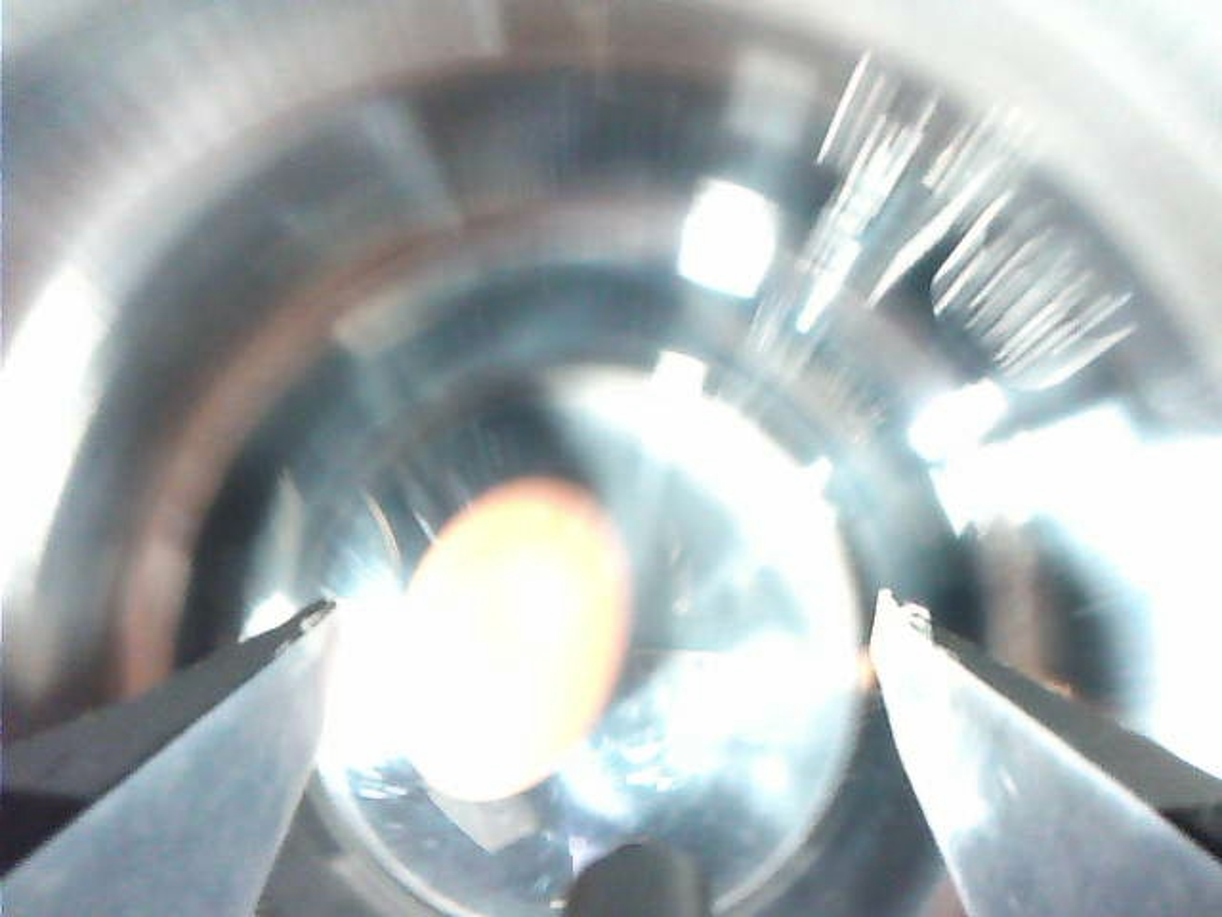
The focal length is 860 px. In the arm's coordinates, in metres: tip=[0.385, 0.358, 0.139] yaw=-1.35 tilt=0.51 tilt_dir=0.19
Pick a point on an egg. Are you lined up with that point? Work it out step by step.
Egg: at (512, 640)
Going straight down, the gripper lands at: (620, 625)
Offset right in the picture: about -0.028 m
Offset up in the picture: about -0.004 m
Picture right, in the arm's axes = (cos(yaw), sin(yaw)) = (cos(-1.35), sin(-1.35)) = (0.219, -0.976)
Picture up, in the arm's axes = (-sin(yaw), cos(yaw)) = (0.976, 0.219)
Move = offset right * picture right + offset up * picture up = -0.028 * (0.219, -0.976) + (-0.004) * (0.976, 0.219) = (-0.010, 0.026) m
Target = tip + move = (0.385, 0.358) + (-0.010, 0.026) = (0.375, 0.384) m
Length of the move = sqrt((-0.010)^2 + 0.026^2) = 0.028 m
Lined up (within 0.02 m)? 0.028 >= 0.02, so no
